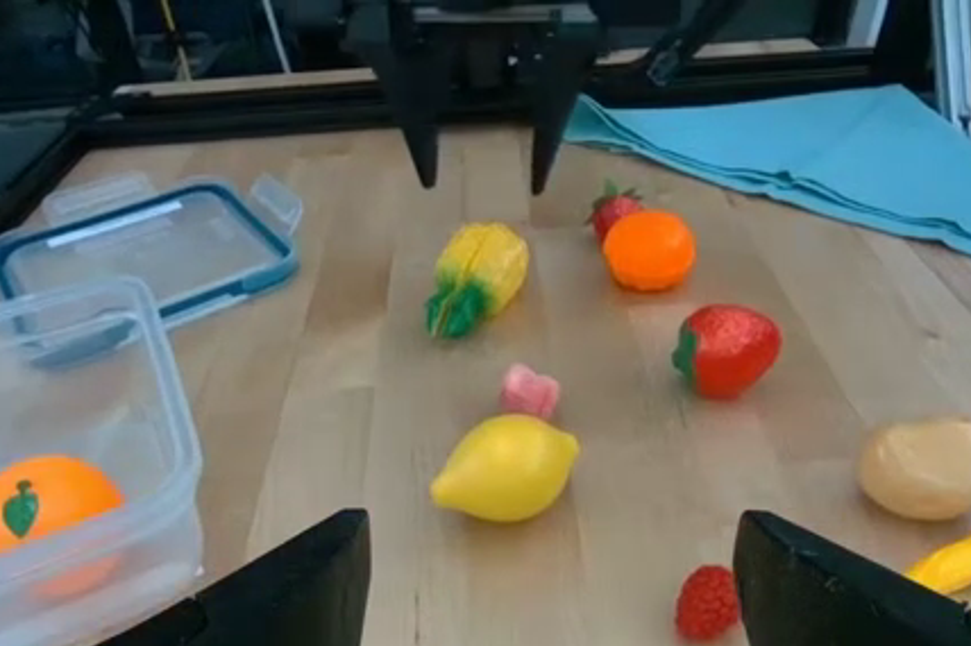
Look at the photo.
What distance separates the orange toy fruit @ [652, 239] from the camera? Answer in a sentence. The depth of the orange toy fruit @ [652, 239] is 41.9 cm.
would the orange toy fruit @ [652, 239] be more than 3 cm across
(yes/no) yes
